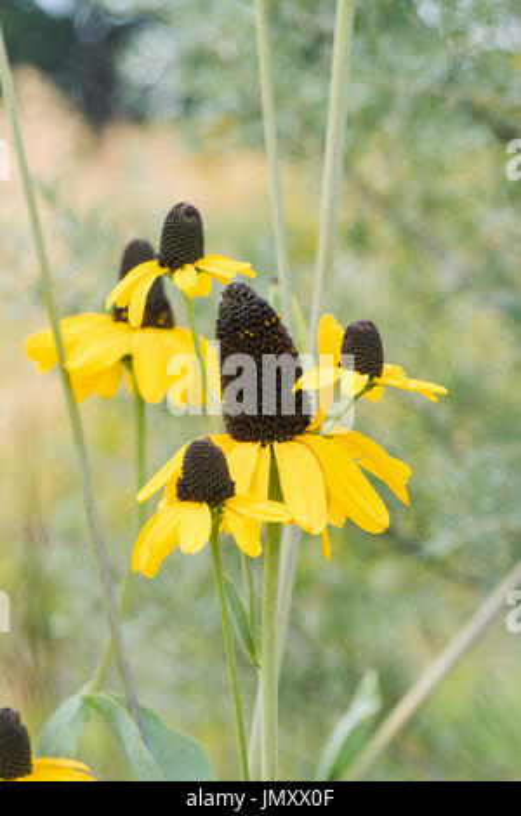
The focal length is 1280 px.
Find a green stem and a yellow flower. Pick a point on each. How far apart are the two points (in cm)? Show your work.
Green stem: at (271, 638), depth ~ 38.7 cm
Yellow flower: at (290, 436), depth ~ 39.7 cm
Difference across the image ~ 6.1 cm
Depth difference = 39.7 - 38.7 = 1.0 cm
Distance = sqrt(difference across the image**2 + depth difference**2) = sqrt(6.1**2 + 1.0**2) = 6.2 cm
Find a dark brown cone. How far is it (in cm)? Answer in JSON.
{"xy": [257, 342], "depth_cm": 39.1}
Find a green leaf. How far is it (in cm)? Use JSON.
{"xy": [351, 730], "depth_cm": 51.5}
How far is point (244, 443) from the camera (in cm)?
40.0
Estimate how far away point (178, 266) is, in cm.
40.3
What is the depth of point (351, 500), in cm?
38.3
